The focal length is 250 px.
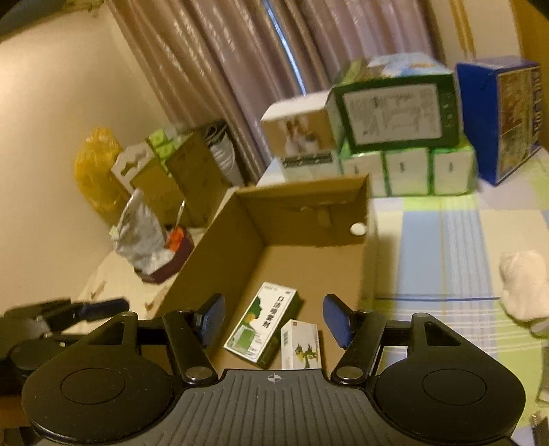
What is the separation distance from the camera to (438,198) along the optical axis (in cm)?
40.2

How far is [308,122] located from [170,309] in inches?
15.26

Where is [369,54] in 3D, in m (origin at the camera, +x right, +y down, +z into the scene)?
(0.485, -0.934, 1.002)

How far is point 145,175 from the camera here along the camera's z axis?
42.51 inches

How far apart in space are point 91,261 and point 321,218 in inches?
60.75

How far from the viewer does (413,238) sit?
0.37m

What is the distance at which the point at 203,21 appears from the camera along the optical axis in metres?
1.08

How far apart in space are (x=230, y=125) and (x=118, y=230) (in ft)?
3.20

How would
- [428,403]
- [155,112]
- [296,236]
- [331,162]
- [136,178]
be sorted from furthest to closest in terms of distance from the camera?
1. [155,112]
2. [136,178]
3. [331,162]
4. [296,236]
5. [428,403]

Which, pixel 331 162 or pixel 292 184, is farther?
pixel 331 162

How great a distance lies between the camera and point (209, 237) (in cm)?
35.5

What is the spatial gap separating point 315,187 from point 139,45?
1886 millimetres

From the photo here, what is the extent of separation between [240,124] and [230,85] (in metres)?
0.27

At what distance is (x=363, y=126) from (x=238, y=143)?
53.37 inches

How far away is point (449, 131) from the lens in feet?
1.05

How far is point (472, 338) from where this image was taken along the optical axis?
226mm

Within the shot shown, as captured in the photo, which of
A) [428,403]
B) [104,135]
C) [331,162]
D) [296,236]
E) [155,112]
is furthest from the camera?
[155,112]

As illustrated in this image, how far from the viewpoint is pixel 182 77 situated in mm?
1433

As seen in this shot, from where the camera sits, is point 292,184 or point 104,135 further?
point 104,135

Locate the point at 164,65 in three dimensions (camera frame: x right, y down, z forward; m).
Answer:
(-0.769, -1.210, 1.391)

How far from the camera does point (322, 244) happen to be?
0.43 metres

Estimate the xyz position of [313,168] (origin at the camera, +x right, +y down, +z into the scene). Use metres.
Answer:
(0.081, -0.141, 0.512)

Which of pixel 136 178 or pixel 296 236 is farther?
pixel 136 178
